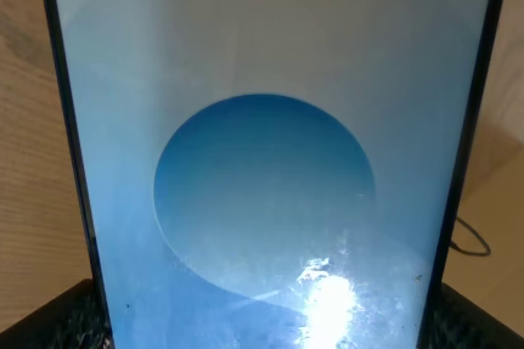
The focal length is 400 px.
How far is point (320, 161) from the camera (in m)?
0.077
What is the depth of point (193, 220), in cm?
8.3
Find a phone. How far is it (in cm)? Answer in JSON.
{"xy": [271, 65], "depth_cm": 7.2}
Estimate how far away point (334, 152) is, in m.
0.076
